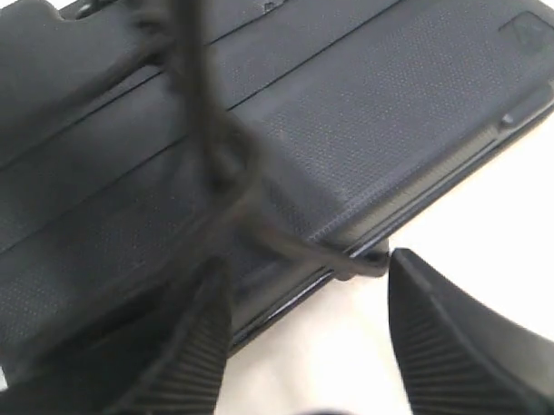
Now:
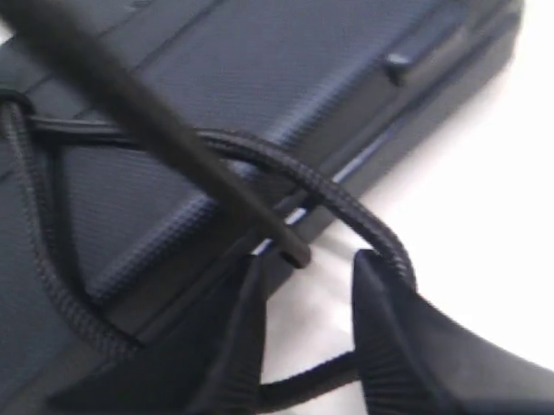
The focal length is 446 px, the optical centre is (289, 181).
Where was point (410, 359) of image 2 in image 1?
on the gripper
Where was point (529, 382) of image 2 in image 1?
on the gripper
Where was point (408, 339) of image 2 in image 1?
on the gripper
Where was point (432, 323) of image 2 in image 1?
on the gripper
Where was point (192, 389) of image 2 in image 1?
on the gripper
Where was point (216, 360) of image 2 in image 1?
on the gripper
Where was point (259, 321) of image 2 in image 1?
on the gripper
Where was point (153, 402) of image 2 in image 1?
on the gripper
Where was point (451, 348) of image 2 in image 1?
on the gripper
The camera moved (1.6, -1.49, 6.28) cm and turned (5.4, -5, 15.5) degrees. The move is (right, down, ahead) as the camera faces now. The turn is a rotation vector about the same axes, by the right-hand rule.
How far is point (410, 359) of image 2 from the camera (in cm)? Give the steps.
Match in image 1: it moves with the camera, so can't triangulate
Depth ≈ 6.6 cm
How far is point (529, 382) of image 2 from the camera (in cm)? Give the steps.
Match in image 1: it moves with the camera, so can't triangulate
Depth ≈ 5.7 cm
